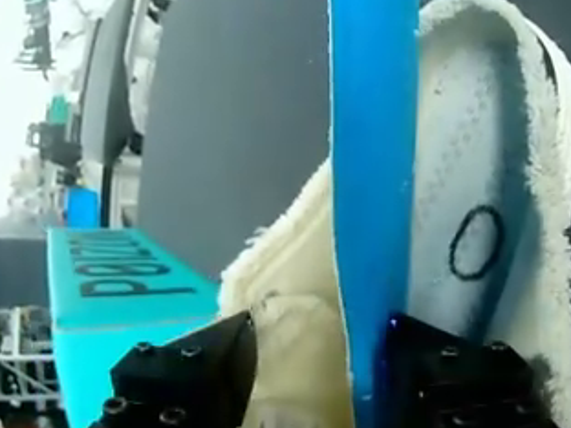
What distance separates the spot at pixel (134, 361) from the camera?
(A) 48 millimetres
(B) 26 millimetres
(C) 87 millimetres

(C) 87 millimetres

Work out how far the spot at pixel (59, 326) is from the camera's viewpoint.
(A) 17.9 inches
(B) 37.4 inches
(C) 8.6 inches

(C) 8.6 inches

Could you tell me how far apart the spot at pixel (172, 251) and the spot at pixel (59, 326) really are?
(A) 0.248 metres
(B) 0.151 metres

(A) 0.248 metres

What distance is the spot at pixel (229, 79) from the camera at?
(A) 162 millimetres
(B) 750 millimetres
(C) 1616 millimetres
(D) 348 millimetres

(D) 348 millimetres

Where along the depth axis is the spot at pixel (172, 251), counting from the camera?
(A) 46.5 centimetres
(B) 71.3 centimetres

(A) 46.5 centimetres

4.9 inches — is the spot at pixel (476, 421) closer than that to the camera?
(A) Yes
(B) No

(A) Yes

